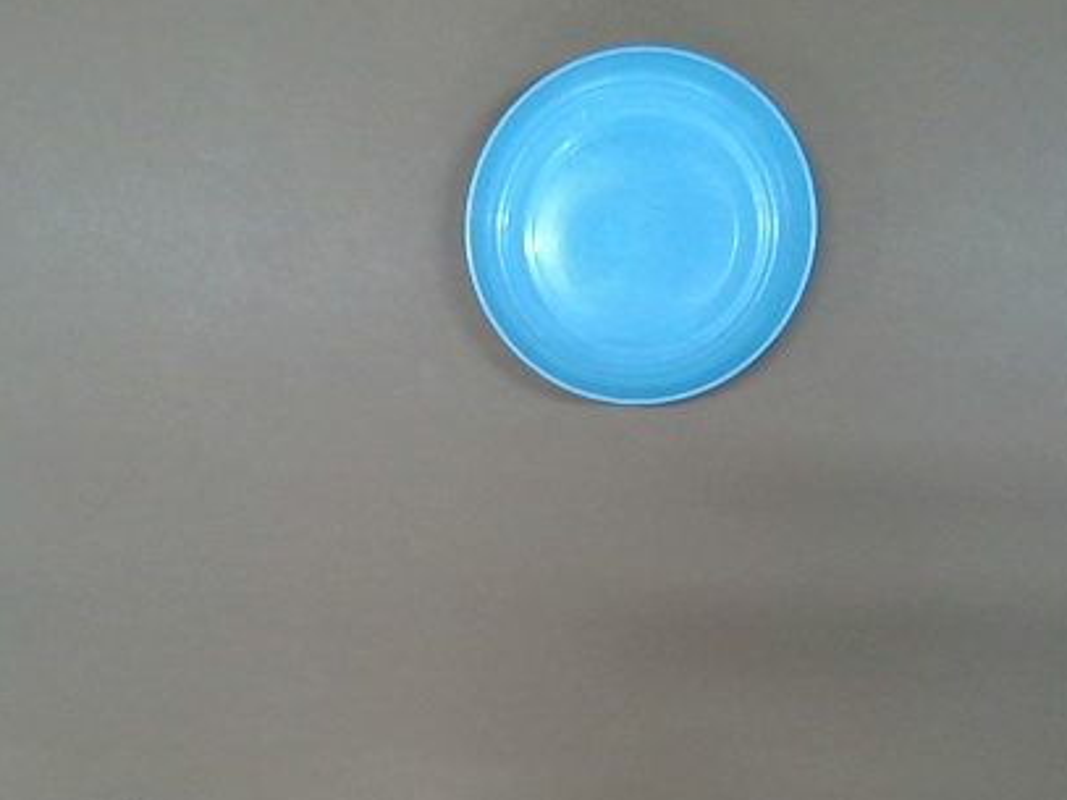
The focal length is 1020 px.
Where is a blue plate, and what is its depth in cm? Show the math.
Pixel: (640, 226)
Endpoints: (642, 48), (642, 402)
Apparent span = 402 - 48 = 354 px
Real span ≈ 19.8 cm
Depth = focal length · real span / apparent span = 1020 · 19.8 / 354 = 57.1 cm
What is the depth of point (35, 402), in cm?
63.2
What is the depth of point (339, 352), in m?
0.621
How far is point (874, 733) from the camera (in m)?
0.643
